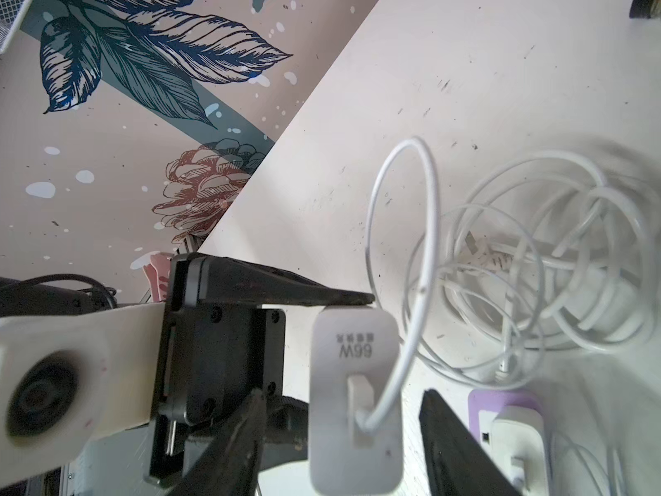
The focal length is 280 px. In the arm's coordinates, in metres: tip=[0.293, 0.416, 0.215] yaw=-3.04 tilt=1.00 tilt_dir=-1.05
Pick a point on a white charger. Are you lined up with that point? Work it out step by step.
White charger: pixel (351, 343)
Spot straight below the gripper: (340, 402)
Gap right in the picture ≈ 0.011 m
Gap up in the picture ≈ 0.017 m
Picture right, in the arm's axes = (cos(yaw), sin(yaw)) = (cos(-3.04), sin(-3.04)) = (-0.995, -0.101)
Picture up, in the arm's axes = (-sin(yaw), cos(yaw)) = (0.101, -0.995)
Move = gap right × picture right + gap up × picture up = 0.011 × (-0.995, -0.101) + 0.017 × (0.101, -0.995) = (-0.009, -0.018) m
Target = tip + move = (0.293, 0.416) + (-0.009, -0.018) = (0.284, 0.398) m
Distance to move = √((-0.009)² + (-0.018)²) = 0.02012 m
Lined up (within 0.02 m)? 0.02012 ≥ 0.02, so no
